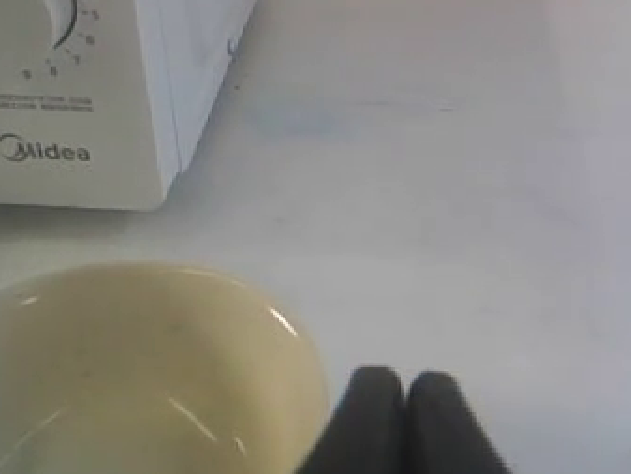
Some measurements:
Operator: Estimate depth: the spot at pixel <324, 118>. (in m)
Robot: 0.481 m
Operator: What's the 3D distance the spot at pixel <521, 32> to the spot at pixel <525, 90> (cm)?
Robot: 7.2 cm
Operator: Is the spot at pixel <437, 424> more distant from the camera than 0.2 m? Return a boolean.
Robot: false
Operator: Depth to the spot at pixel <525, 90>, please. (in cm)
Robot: 49.2 cm
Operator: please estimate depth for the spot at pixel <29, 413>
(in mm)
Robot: 304 mm
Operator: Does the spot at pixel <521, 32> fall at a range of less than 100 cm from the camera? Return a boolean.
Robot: true
